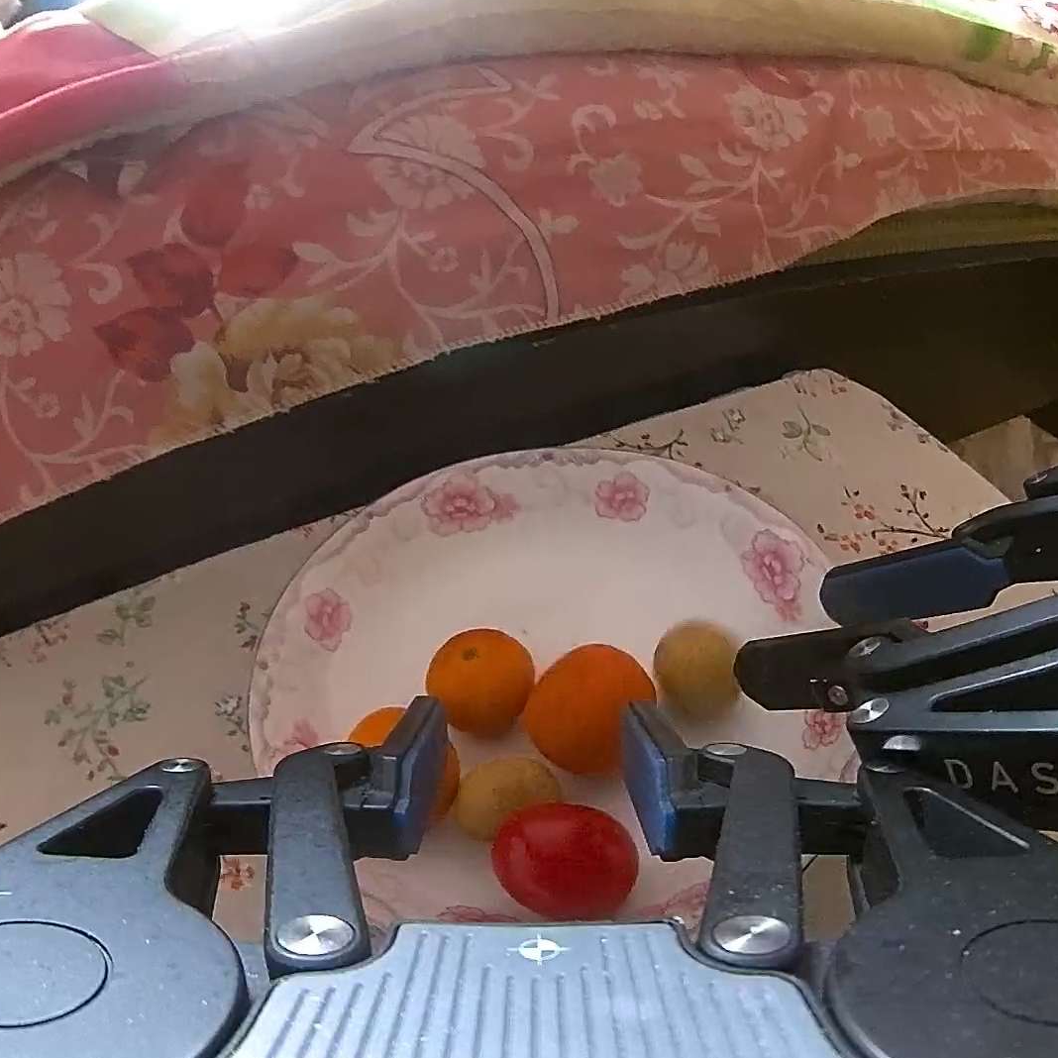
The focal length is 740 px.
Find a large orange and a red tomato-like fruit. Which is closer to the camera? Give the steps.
Large orange: at (481, 674), depth: about 20.7 cm
Red tomato-like fruit: at (565, 862), depth: about 15.7 cm
Comparison: 15.7 < 20.7
Closer to the camera: red tomato-like fruit
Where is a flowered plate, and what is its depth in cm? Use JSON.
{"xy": [559, 549], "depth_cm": 26.4}
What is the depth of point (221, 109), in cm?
21.4
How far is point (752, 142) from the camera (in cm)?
28.8
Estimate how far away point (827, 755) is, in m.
0.18
